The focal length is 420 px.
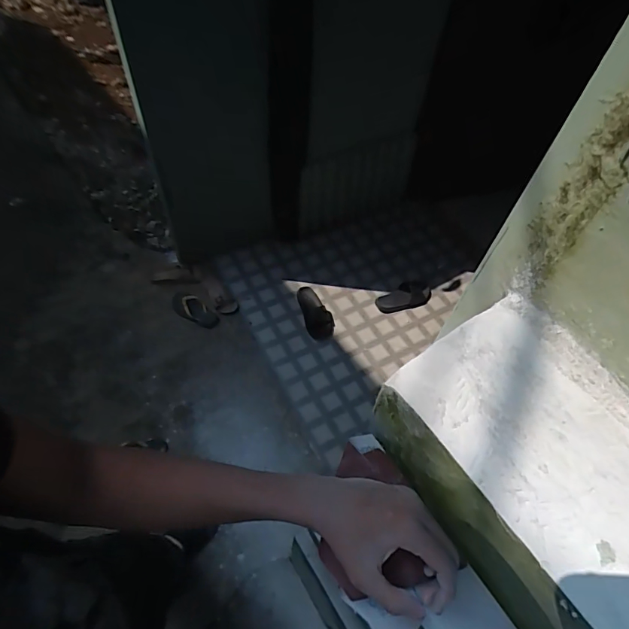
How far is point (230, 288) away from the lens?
1.94 metres

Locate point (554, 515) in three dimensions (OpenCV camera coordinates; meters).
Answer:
(0.104, 0.087, 0.183)

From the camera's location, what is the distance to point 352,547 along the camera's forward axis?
0.38 metres

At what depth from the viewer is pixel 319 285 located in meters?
2.06

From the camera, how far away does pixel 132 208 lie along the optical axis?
2202 millimetres

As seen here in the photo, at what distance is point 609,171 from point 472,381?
0.361 feet

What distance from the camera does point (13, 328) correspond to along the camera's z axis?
1788 millimetres

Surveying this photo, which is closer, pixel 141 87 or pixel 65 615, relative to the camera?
pixel 65 615

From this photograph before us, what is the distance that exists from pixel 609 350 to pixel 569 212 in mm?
73

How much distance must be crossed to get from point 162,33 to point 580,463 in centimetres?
125.4

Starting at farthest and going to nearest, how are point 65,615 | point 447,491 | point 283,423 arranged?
point 283,423 → point 65,615 → point 447,491

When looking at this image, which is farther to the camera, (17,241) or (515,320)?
(17,241)

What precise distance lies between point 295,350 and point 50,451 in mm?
1446

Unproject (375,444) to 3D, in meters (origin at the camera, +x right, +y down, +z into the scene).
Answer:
(0.067, 0.144, 0.469)

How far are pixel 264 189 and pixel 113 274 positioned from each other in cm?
82.1

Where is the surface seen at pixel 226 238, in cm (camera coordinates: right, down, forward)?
(-42.7, -37.2, 205.8)

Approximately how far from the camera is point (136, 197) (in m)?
2.22

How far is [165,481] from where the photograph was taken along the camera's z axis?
413 millimetres

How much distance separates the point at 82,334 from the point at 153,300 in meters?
0.31

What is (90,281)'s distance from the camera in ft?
6.22

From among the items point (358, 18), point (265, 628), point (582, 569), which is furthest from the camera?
point (265, 628)

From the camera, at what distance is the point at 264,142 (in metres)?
1.36

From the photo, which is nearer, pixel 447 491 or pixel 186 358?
pixel 447 491
